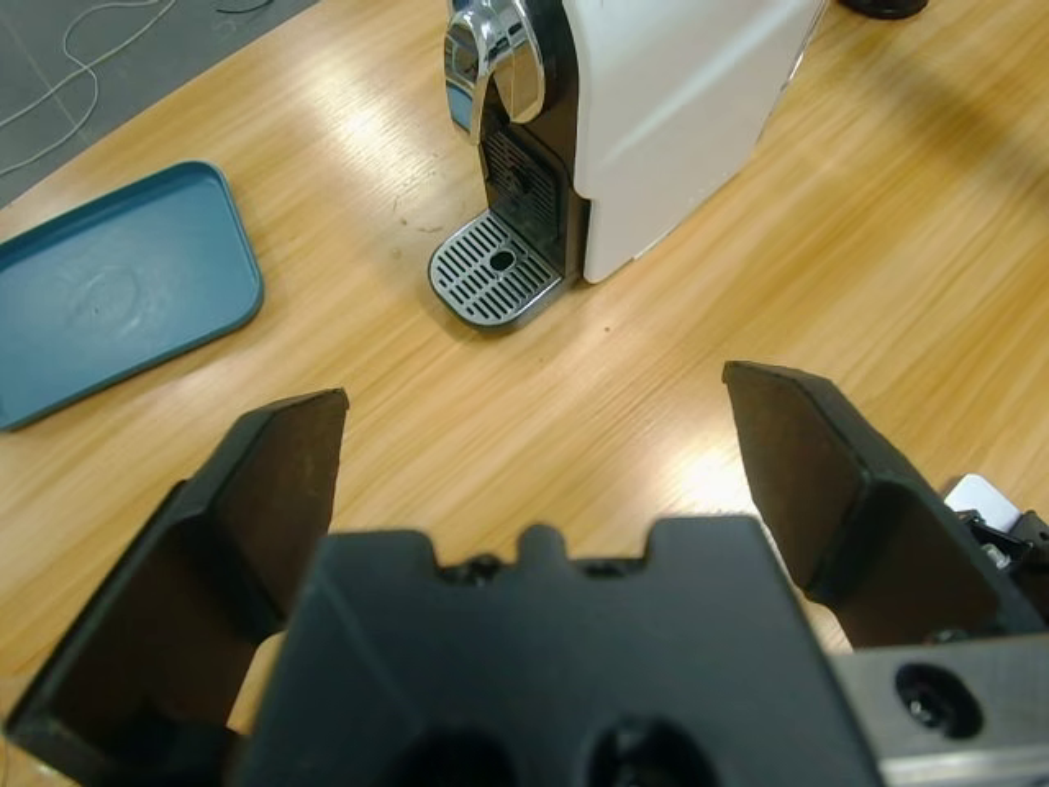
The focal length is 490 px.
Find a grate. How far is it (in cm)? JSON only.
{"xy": [489, 277], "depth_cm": 35.2}
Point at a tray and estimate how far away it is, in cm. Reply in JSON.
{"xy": [143, 274], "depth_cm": 38.6}
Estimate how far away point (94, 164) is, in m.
0.42
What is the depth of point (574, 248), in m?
0.33
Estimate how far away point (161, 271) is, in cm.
38.7
